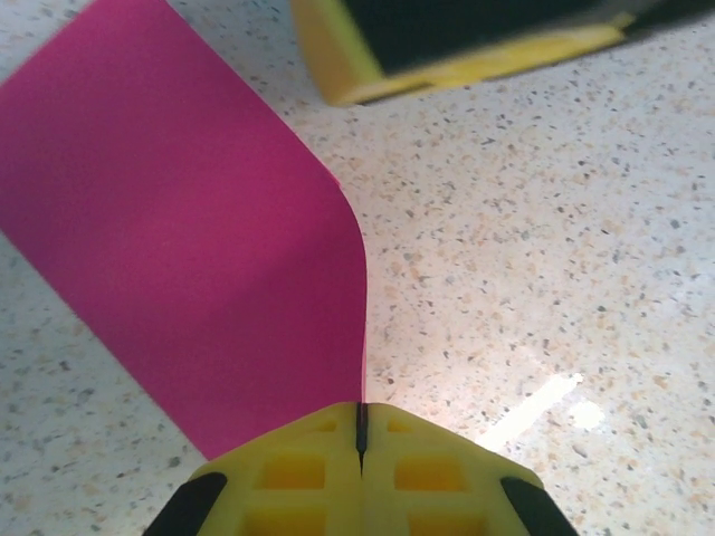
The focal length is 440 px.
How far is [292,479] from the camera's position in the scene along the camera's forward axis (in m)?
0.071

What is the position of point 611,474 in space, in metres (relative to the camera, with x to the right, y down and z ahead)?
(0.092, 0.075, 0.156)

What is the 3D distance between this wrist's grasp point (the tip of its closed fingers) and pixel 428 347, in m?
0.067

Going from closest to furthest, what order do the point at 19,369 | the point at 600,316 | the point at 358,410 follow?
1. the point at 358,410
2. the point at 19,369
3. the point at 600,316

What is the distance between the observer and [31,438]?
0.140 meters

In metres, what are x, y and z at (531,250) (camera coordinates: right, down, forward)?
(0.065, -0.006, 0.162)

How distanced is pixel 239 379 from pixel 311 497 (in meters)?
0.096

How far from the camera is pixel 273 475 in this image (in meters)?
0.070

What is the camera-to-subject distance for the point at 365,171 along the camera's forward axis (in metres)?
0.160

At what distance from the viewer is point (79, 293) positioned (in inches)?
5.73

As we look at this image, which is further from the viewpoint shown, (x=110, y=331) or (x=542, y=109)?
(x=542, y=109)

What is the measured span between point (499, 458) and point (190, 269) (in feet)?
0.387

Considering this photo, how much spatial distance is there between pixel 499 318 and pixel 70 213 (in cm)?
15.5

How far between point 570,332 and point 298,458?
5.01 inches

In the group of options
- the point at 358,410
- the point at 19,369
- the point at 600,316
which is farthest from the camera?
the point at 600,316

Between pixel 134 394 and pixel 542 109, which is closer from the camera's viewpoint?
pixel 134 394

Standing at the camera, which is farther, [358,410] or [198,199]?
[198,199]

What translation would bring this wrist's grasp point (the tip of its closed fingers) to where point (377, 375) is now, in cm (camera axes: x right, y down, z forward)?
(0.6, 0.4, 5.9)

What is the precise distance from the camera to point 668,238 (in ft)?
0.552

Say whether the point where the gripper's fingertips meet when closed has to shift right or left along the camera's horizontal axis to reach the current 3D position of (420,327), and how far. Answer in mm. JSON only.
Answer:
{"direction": "right", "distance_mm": 21}

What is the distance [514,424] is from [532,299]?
0.046 m

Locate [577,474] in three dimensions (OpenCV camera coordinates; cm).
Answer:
(7.9, 7.5, 15.5)

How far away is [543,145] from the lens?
167 millimetres

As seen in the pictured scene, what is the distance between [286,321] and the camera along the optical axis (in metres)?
0.151

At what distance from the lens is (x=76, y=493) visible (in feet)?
0.458

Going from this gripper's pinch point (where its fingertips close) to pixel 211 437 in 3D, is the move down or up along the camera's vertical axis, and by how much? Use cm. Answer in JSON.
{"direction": "down", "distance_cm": 2.3}

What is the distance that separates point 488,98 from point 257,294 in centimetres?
11.5
